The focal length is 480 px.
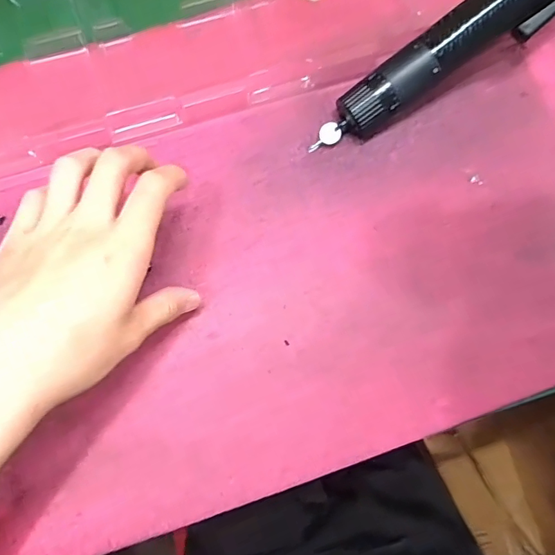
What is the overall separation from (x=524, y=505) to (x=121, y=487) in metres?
0.758

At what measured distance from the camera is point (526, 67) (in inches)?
15.00

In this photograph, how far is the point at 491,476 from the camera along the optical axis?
0.821 m

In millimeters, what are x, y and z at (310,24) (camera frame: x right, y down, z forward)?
(24, -195, 370)

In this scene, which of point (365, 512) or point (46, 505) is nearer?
point (46, 505)

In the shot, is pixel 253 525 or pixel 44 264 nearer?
pixel 44 264

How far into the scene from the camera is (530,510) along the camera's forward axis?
79.5cm

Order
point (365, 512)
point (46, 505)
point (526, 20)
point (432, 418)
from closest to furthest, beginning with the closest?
point (46, 505)
point (432, 418)
point (526, 20)
point (365, 512)

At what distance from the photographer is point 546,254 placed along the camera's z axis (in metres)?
0.339

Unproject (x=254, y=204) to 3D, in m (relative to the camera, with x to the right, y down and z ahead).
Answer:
(-0.017, -0.050, 0.322)

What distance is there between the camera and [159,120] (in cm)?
32.3

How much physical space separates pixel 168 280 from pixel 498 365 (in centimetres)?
21.6

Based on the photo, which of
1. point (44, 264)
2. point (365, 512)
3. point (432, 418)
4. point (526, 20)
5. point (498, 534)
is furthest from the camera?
point (498, 534)

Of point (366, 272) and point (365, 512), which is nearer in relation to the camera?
point (366, 272)

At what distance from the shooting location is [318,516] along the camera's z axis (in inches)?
16.61

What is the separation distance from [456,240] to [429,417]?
0.391 ft

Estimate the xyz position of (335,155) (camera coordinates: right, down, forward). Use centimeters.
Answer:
(4.0, -8.7, 34.3)

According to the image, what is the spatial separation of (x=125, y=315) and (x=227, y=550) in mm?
263

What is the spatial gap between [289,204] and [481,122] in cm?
15.8

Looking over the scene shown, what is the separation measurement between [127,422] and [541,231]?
30.0 centimetres

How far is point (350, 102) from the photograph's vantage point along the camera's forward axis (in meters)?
0.330

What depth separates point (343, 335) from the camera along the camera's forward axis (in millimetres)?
305

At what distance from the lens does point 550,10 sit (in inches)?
12.81
